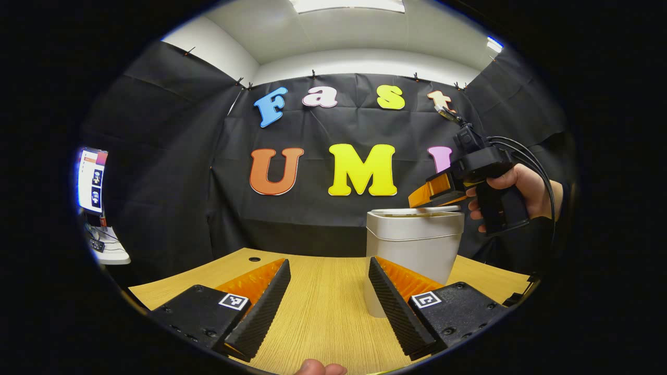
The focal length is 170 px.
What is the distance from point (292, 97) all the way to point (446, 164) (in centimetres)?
102.0

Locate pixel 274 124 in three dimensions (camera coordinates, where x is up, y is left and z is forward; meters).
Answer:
(0.435, 0.328, 0.853)

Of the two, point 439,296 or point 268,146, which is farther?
point 268,146

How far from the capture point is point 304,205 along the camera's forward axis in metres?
0.766

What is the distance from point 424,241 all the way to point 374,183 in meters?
0.555

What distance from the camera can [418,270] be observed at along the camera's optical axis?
0.814ft

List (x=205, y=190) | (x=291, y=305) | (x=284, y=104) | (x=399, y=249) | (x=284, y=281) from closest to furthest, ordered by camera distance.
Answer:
(x=284, y=281)
(x=399, y=249)
(x=291, y=305)
(x=205, y=190)
(x=284, y=104)

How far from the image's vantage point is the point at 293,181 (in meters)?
0.794

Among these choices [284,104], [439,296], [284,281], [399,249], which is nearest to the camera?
[439,296]

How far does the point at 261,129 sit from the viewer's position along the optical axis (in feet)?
2.794

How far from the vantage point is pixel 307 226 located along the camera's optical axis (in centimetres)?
73.7

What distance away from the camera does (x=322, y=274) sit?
52.6cm

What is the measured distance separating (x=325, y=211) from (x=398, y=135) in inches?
23.72

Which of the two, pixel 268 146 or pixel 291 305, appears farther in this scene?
pixel 268 146

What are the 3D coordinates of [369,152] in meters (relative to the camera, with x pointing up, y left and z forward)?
(0.219, -0.192, 0.807)

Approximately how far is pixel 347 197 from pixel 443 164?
22.27 inches

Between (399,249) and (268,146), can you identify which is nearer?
(399,249)

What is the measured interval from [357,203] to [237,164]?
26.34 inches

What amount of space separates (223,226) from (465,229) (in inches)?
52.10

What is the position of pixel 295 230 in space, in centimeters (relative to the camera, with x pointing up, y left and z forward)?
(-20.8, 16.7, 73.9)

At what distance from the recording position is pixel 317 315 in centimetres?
28.9

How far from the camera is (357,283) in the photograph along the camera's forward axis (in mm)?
465

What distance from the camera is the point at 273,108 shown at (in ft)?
2.852
